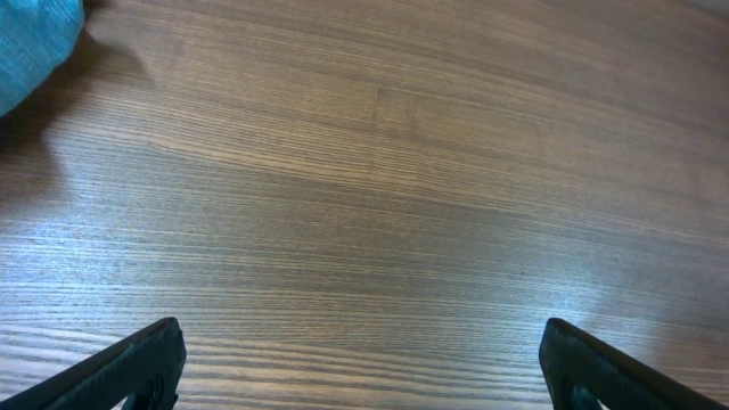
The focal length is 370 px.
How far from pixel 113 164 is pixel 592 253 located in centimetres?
38.9

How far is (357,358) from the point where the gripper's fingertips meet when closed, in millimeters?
164

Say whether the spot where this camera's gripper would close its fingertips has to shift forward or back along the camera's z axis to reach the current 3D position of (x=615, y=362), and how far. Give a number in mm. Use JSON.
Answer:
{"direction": "back", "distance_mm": 26}

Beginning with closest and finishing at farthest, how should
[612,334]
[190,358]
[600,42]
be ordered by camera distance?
1. [190,358]
2. [612,334]
3. [600,42]

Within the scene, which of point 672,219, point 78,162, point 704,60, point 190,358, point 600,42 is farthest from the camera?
point 704,60

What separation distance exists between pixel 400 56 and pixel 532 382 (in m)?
0.30

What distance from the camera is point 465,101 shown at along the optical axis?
0.35 m

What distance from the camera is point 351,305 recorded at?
25.5cm

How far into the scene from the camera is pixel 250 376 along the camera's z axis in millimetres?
224

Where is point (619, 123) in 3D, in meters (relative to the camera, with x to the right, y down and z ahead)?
(0.279, -0.091, 0.402)

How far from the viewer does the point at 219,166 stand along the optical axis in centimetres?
26.5

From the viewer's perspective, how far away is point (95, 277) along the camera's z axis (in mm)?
220

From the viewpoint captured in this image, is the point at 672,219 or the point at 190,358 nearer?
the point at 190,358

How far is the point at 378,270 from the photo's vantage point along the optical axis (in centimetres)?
27.0

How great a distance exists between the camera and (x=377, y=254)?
274 mm

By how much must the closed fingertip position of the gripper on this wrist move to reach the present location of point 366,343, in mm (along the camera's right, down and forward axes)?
(2, 59, 154)

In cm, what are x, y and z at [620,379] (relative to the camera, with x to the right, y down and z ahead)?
(4.7, 3.2, 6.7)

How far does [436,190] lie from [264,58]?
0.18 m

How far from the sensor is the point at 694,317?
336 millimetres

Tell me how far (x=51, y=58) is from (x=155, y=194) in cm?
10.5

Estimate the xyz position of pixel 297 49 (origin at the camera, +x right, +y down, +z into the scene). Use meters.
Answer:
(-0.058, -0.136, 0.320)

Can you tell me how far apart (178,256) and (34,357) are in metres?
0.09

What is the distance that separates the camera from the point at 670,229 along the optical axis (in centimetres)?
36.8

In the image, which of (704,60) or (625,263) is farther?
(704,60)

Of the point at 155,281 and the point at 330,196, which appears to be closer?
the point at 155,281

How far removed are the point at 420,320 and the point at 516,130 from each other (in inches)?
8.24

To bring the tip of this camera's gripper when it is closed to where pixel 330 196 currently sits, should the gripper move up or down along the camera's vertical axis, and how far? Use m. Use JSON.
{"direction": "up", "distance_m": 0.041}
